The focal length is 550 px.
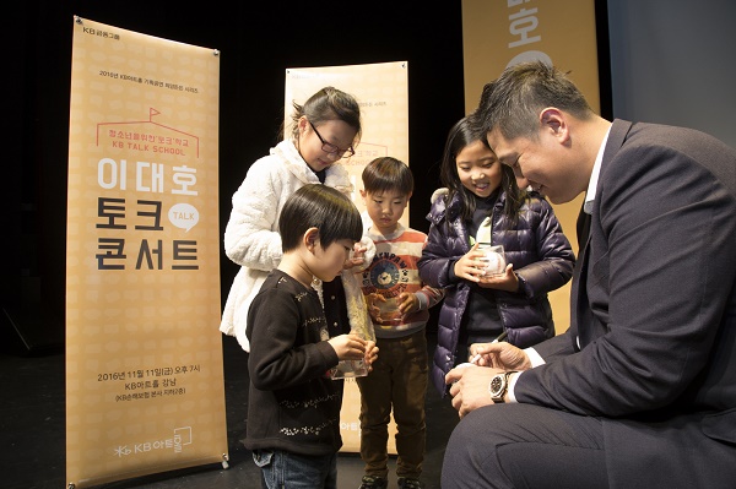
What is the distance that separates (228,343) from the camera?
266 inches

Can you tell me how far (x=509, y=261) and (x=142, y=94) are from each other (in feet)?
6.23

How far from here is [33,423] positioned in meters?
3.50

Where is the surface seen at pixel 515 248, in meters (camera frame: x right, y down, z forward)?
(0.56, 0.01, 2.08)

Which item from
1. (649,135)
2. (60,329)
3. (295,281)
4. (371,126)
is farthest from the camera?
(60,329)

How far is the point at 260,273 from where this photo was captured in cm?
199

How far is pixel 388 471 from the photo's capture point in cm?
257

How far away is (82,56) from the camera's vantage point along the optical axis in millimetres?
2518

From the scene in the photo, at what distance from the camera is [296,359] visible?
143 cm

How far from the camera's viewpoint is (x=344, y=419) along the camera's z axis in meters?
2.99

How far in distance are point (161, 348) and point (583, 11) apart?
3.08 m

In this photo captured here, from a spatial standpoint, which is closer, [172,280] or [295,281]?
[295,281]

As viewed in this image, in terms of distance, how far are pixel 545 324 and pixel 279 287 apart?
42.4 inches

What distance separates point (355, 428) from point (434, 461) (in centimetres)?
46

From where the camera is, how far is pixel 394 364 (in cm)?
243

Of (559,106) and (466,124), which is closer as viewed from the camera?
(559,106)

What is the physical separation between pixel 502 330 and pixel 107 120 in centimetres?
201

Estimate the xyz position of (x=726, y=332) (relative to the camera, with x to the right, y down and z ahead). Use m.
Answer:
(0.64, 0.16, 0.99)

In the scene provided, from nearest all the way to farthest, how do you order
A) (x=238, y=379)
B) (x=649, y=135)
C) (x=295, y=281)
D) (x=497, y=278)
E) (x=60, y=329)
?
1. (x=649, y=135)
2. (x=295, y=281)
3. (x=497, y=278)
4. (x=238, y=379)
5. (x=60, y=329)

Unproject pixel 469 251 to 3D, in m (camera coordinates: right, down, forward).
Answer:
(0.38, 0.03, 2.09)

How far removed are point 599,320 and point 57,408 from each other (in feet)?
12.7

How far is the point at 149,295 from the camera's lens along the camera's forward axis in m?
2.66

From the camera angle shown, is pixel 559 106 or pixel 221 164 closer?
pixel 559 106
